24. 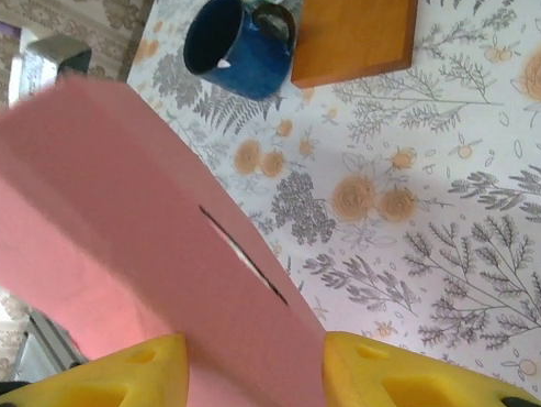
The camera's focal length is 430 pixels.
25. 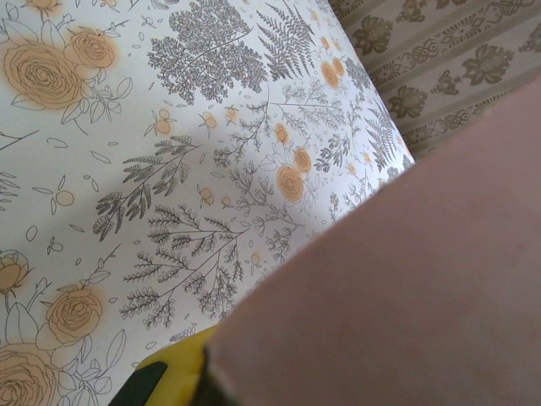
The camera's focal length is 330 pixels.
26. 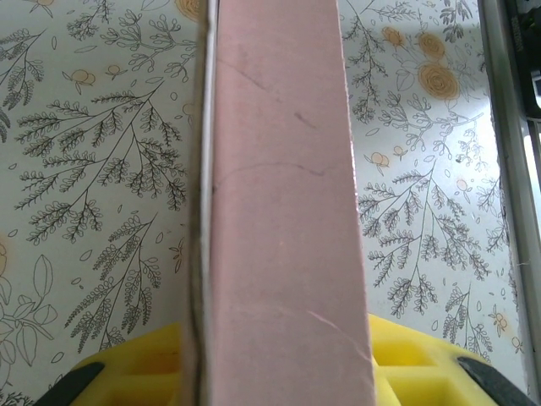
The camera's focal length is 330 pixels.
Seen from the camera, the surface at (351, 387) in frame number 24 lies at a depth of 71 mm.
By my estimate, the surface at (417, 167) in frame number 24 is 347 mm from the camera.
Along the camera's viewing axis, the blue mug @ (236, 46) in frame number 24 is 400 mm out.
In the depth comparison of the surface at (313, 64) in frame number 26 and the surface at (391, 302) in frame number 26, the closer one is the surface at (313, 64) in frame number 26.
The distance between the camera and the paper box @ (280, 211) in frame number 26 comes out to 57 mm.
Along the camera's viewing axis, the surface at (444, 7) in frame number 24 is 359 mm out.
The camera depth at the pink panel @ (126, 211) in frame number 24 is 104 mm.
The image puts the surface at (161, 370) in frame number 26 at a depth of 73 mm.
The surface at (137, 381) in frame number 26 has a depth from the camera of 59 mm.
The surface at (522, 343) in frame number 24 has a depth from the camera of 278 mm.
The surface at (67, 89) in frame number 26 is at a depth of 199 mm.
